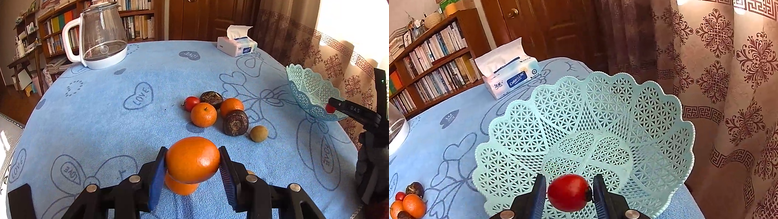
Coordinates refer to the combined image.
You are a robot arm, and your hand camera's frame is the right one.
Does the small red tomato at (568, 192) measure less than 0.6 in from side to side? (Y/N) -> N
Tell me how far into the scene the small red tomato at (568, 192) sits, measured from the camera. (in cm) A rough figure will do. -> Approximately 11 cm.
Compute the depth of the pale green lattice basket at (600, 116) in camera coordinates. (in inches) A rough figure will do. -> Roughly 10 in.
